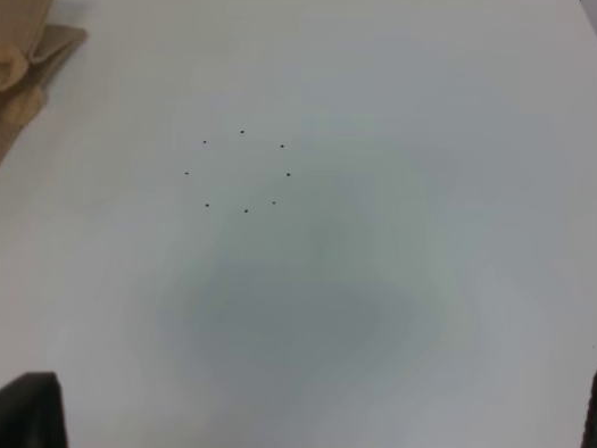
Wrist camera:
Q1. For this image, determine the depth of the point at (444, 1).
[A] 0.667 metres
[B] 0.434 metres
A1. A

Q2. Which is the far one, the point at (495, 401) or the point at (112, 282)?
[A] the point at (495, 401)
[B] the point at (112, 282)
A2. B

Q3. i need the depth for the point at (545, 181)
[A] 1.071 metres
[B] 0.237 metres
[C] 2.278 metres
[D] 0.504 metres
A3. D

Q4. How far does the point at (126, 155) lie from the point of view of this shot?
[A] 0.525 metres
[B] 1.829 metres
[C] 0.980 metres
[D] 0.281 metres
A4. A

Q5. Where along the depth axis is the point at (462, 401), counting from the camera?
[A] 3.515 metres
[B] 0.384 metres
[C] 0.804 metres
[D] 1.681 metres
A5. B

